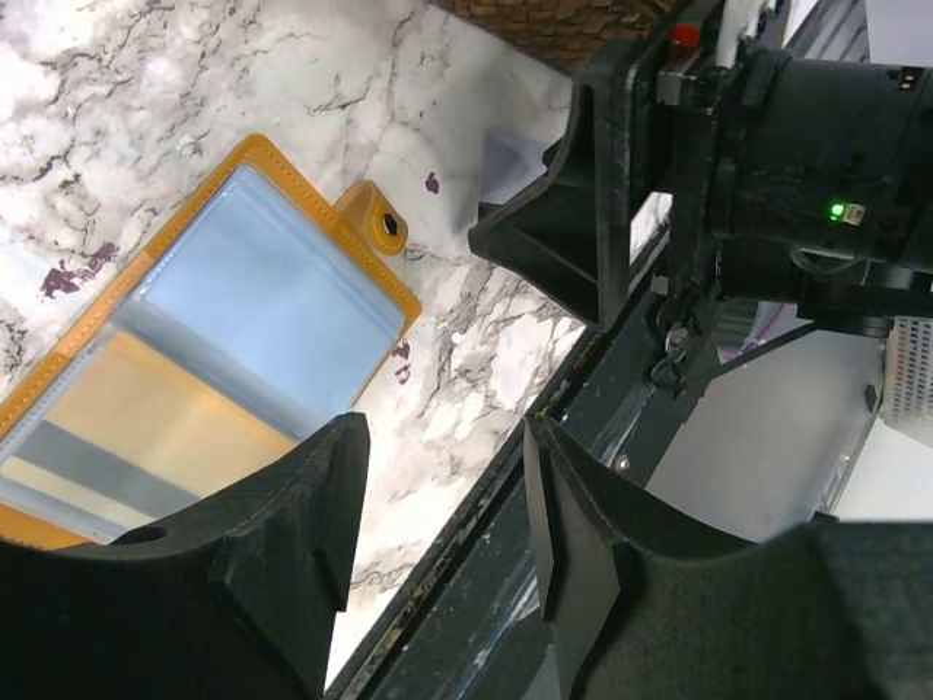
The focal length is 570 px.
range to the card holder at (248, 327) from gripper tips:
10.2 cm.
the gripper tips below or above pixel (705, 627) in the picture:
Above.
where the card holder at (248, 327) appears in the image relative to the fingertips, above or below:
Above.
